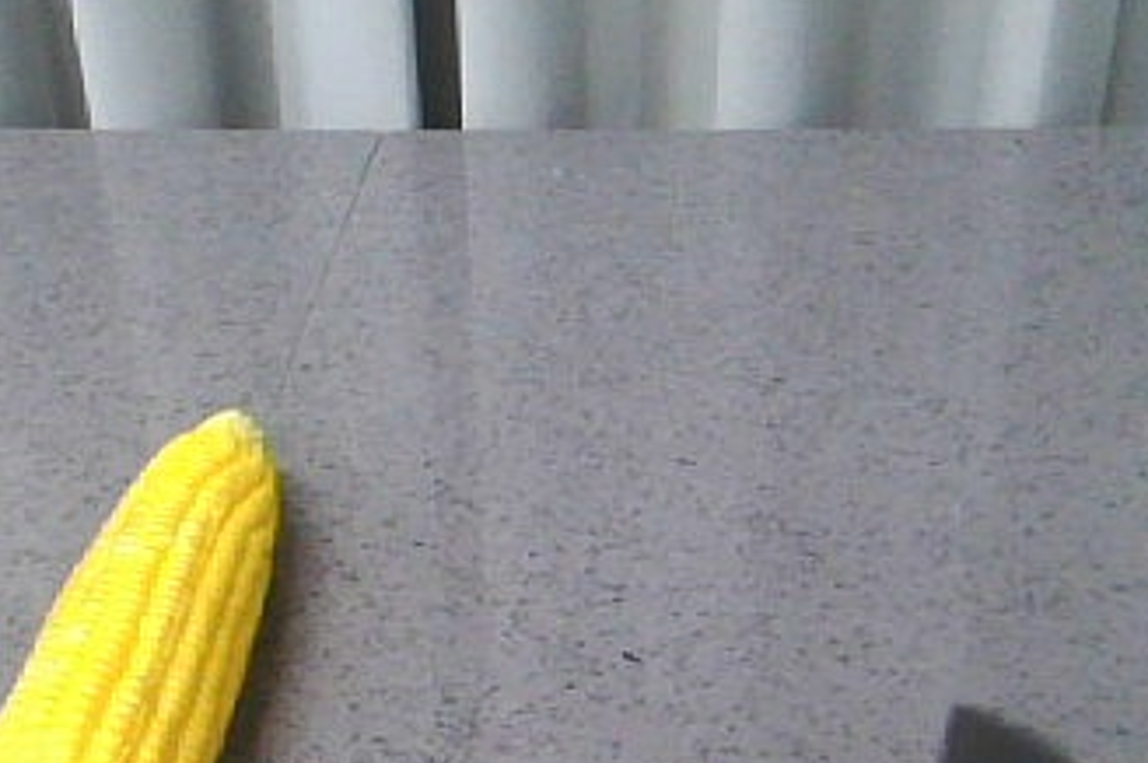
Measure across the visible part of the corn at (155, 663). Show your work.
Physical span ≈ 4.8 cm
Edge pixels: (42, 627), (235, 689)
Span in pixels = √((235 − 42)² + (689 − 627)²) = 203 px
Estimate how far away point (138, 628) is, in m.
0.401
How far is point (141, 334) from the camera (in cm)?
61.9
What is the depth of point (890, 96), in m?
0.755
